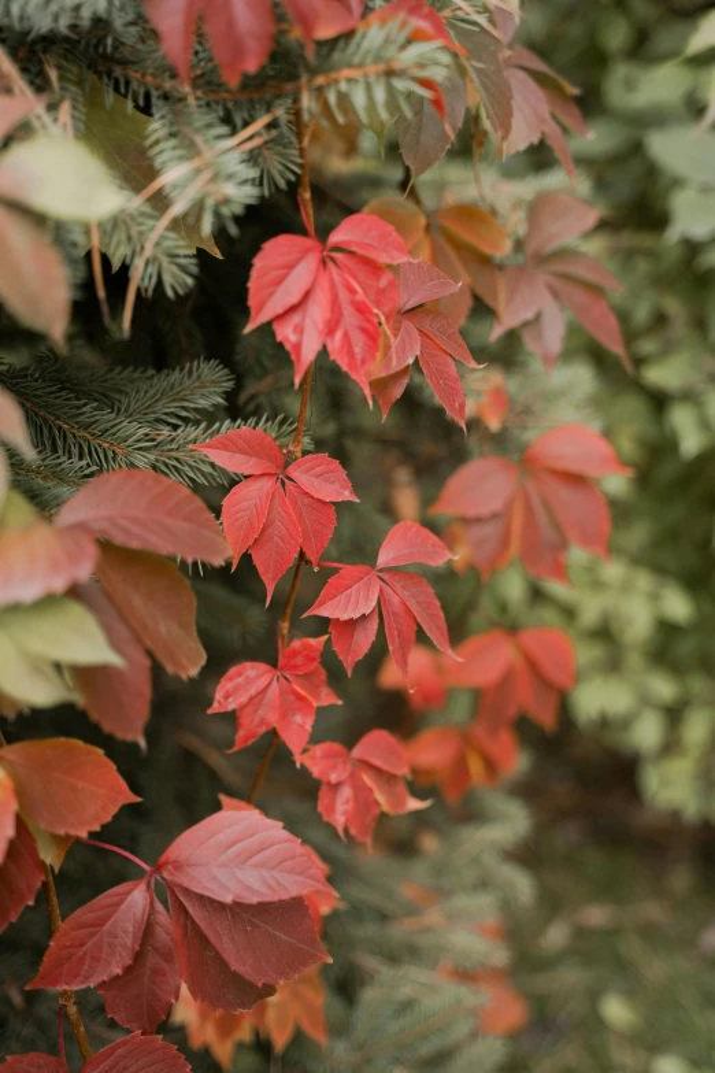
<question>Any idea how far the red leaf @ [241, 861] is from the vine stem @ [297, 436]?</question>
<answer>Close to 20.9 centimetres.</answer>
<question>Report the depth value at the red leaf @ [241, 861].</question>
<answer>Approximately 47.1 centimetres.</answer>
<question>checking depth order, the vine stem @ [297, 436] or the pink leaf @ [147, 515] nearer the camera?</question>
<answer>That's the pink leaf.</answer>
